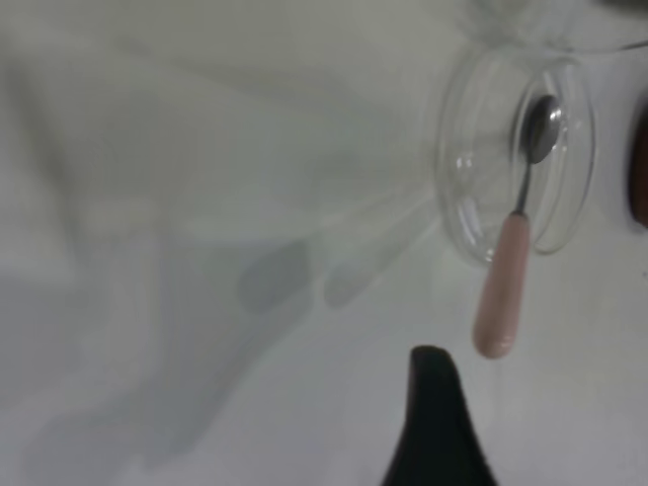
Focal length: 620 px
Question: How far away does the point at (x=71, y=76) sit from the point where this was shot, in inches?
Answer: Roughly 5.0 inches

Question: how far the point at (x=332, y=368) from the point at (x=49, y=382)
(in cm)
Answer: Roughly 9.1 centimetres

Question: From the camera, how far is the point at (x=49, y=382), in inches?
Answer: Roughly 5.3 inches

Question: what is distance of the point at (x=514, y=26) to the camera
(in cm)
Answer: Roughly 23.8 centimetres

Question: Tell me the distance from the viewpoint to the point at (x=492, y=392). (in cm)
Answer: Roughly 28.4 centimetres

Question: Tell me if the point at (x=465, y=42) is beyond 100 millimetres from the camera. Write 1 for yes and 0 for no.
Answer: 1

